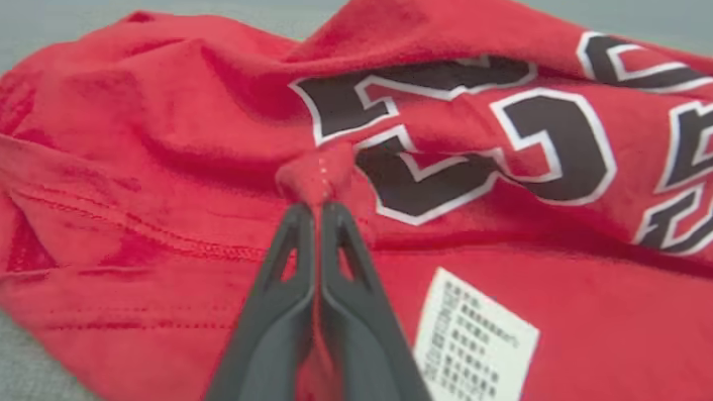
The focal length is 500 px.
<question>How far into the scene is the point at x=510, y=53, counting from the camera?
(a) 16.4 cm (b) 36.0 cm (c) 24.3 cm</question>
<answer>(a) 16.4 cm</answer>
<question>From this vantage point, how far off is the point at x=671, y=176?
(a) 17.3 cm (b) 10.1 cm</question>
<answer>(a) 17.3 cm</answer>
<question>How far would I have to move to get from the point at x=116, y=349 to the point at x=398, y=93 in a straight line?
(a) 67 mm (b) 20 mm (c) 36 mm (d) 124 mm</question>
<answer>(d) 124 mm</answer>
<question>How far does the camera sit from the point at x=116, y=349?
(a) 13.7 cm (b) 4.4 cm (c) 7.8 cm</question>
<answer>(a) 13.7 cm</answer>
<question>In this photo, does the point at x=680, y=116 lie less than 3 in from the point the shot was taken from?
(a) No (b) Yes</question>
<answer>(a) No</answer>
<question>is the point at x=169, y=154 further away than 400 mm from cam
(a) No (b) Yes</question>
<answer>(a) No</answer>
